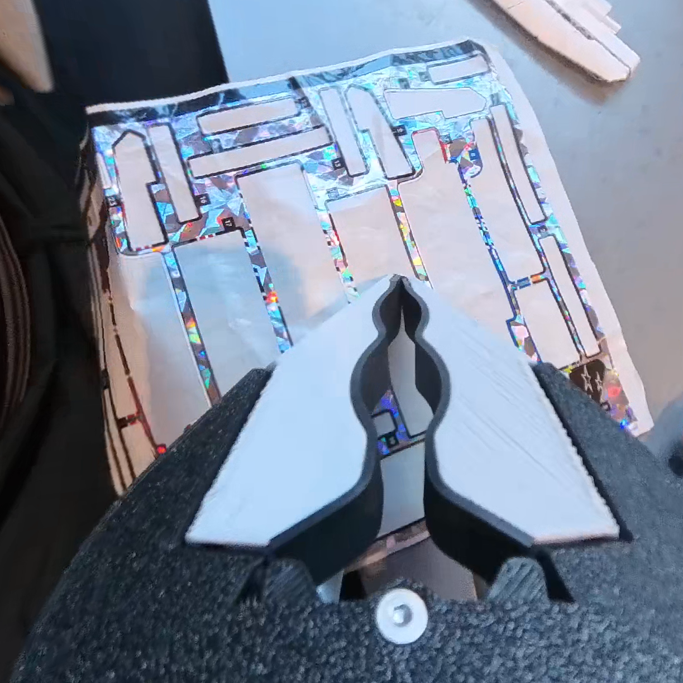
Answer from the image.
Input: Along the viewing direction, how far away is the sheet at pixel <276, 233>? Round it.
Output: 15 cm
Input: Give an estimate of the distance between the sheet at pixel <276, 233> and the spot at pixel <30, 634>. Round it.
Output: 18 cm
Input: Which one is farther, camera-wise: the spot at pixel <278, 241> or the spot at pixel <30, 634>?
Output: the spot at pixel <30, 634>
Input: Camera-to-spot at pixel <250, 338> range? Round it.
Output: 15 cm
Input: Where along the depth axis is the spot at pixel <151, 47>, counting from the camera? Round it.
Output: 26 cm
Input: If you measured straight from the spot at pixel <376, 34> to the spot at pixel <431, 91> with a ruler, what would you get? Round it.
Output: 3 cm
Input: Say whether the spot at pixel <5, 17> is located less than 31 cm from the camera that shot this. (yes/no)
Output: yes
